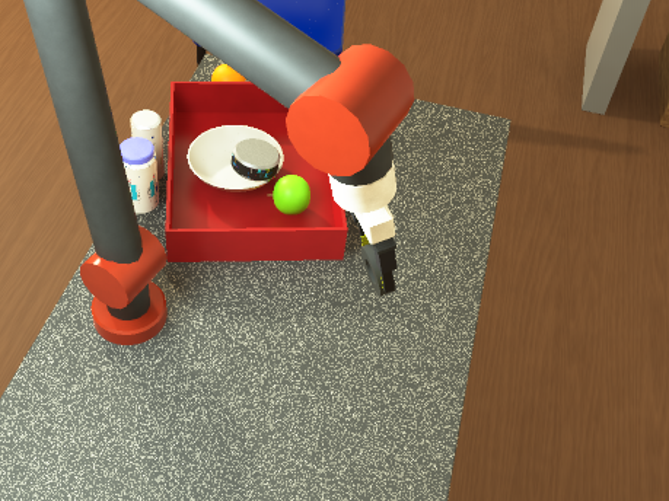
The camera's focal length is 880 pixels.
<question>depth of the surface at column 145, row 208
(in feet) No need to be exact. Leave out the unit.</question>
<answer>5</answer>
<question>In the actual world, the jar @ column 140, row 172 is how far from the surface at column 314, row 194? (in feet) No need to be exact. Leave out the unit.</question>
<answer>1</answer>
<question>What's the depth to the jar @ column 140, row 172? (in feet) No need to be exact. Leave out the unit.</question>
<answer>5</answer>
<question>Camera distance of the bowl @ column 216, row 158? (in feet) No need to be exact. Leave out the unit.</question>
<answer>5</answer>
